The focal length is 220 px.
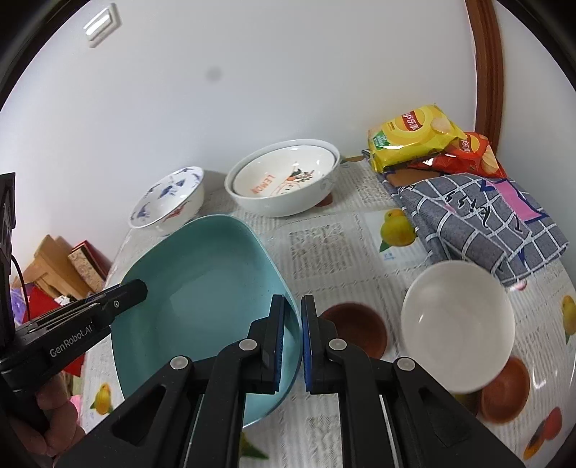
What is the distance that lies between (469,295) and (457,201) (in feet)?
0.480

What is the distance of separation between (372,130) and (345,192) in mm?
148

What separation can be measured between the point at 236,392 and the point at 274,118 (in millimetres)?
446

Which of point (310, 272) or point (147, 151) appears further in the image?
point (147, 151)

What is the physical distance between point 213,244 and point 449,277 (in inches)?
8.48

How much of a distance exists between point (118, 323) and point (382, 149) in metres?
0.423

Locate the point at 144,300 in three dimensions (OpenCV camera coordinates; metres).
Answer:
(-0.122, 0.045, 0.149)

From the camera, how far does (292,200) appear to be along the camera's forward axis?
0.301 metres

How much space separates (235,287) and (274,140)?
0.366m

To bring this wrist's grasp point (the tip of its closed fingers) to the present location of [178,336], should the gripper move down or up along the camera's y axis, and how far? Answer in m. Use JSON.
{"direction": "down", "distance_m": 0.032}

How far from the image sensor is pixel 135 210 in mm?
375

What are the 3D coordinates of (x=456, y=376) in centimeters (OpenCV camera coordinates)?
(16.6, 13.2, 14.8)

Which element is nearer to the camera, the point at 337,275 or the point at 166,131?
the point at 337,275

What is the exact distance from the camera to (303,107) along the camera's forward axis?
0.376m

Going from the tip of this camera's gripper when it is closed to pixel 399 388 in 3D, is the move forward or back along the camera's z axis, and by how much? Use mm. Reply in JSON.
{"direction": "back", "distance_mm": 76}

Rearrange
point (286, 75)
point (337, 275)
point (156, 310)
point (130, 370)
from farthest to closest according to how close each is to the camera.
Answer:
point (286, 75) > point (337, 275) > point (156, 310) > point (130, 370)

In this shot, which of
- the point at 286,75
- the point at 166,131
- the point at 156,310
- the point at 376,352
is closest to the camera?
the point at 156,310

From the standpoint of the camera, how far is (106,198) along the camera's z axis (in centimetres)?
45.1

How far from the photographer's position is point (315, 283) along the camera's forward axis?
0.266 meters

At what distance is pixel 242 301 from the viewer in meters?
0.143

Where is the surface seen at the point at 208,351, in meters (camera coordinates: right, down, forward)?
(-0.058, 0.073, 0.133)

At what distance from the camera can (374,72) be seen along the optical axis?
12.54 inches

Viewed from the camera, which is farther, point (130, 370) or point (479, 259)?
point (479, 259)

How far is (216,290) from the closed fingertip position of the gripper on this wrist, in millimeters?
60

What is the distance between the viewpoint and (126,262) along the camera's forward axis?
39.5cm

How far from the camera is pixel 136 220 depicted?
0.361 metres

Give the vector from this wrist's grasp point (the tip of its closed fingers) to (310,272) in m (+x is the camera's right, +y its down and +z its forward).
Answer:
(0.022, -0.002, 0.148)
